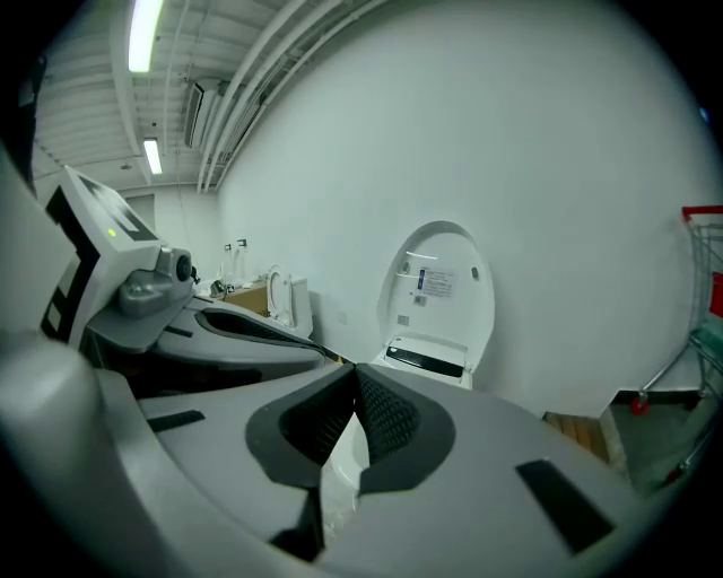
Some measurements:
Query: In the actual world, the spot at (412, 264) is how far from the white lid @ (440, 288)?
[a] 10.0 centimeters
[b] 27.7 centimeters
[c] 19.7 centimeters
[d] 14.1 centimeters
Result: [d] 14.1 centimeters
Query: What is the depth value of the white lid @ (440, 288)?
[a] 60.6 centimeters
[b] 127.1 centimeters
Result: [a] 60.6 centimeters
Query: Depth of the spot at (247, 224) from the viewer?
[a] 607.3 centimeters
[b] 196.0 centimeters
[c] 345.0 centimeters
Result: [b] 196.0 centimeters
